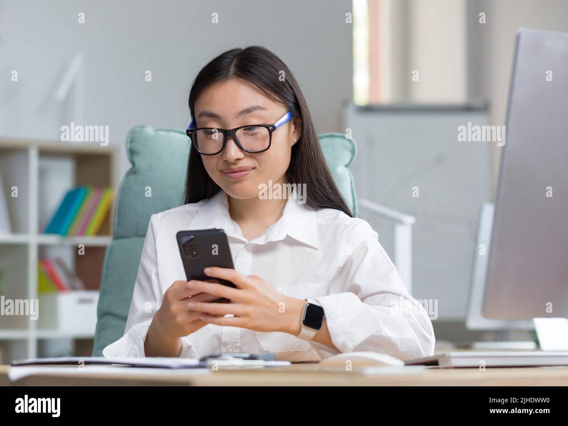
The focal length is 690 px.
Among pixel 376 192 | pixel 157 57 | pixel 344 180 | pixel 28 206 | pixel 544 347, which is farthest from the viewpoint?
pixel 376 192

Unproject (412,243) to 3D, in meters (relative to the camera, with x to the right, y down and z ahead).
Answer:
(0.76, 0.18, 4.12)

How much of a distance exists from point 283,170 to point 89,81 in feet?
7.88

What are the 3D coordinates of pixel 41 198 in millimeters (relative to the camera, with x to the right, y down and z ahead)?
(-1204, -74, 3425)

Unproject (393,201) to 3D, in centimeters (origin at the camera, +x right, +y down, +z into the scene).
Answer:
(65, -7, 413)

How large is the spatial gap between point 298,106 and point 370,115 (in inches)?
114

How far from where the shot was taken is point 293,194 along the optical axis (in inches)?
55.1

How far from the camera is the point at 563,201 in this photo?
949 millimetres

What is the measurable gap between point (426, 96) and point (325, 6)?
304 cm

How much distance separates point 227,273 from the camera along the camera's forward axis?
87cm

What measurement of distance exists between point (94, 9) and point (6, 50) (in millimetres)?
1086

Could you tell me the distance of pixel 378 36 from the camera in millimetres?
4892

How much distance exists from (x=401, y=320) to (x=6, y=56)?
2.82 metres

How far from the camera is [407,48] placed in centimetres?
481

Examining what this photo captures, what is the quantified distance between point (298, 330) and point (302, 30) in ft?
3.44

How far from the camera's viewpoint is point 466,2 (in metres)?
4.54

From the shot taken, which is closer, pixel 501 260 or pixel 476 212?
pixel 501 260

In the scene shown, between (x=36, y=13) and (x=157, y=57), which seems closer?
(x=157, y=57)

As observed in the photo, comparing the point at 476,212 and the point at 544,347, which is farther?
the point at 476,212

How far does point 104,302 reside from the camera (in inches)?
62.4

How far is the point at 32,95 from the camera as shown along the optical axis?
3.41 m

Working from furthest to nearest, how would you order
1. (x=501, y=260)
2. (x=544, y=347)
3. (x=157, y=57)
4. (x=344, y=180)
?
1. (x=157, y=57)
2. (x=344, y=180)
3. (x=544, y=347)
4. (x=501, y=260)

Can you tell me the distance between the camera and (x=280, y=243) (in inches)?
51.3
